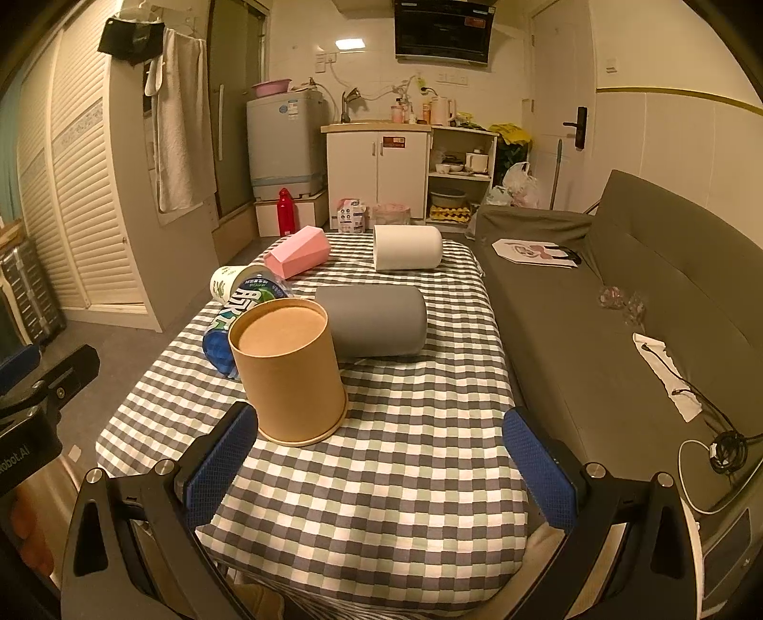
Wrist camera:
In a left-right mirrored copy of this photo, which side shows the printed paper cup located at x=228, y=283, left or right?
right
Put a dot at the midpoint of the white cup located at x=407, y=247 and the printed paper cup located at x=228, y=283: is the white cup located at x=407, y=247 to the dot's right or left?
right
If an editor dragged the two together until they overlapped, respecting occlusion by depth, which of the pink cup located at x=297, y=258 or the brown paper cup located at x=289, y=370 would get covered?
the pink cup
Someone says the printed paper cup located at x=228, y=283 is farther from the camera than the brown paper cup located at x=289, y=370. Are they right?
yes
